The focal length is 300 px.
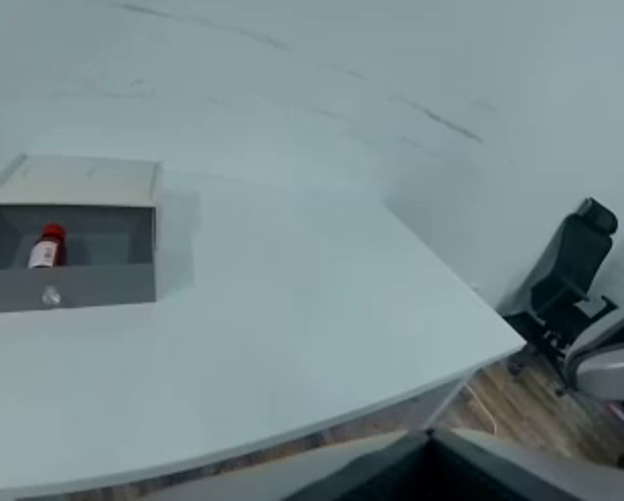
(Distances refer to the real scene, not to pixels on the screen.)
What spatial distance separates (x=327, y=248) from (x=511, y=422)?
134.4cm

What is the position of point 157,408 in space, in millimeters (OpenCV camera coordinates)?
(-143, 130, 253)

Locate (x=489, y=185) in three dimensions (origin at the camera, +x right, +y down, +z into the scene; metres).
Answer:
(0.623, -0.256, 0.974)

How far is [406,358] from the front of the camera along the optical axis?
37.5 centimetres

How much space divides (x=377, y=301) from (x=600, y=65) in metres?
1.34

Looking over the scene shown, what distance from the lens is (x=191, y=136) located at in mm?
621

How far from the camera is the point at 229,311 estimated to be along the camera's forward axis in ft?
1.24

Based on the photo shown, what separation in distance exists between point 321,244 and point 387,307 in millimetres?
177

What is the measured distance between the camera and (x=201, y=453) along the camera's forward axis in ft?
0.75

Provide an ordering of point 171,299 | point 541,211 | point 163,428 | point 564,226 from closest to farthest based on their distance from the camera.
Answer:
1. point 163,428
2. point 171,299
3. point 541,211
4. point 564,226

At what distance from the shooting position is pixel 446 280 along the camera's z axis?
58.6cm

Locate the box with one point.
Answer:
(118, 274)

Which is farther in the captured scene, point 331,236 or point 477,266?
point 477,266

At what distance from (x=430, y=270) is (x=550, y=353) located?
1.57 m

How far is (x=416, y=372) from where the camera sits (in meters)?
0.36

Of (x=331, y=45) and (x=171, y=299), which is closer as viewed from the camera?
(x=171, y=299)

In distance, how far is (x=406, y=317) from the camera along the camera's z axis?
44.9cm

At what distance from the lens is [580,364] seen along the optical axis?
0.362 ft
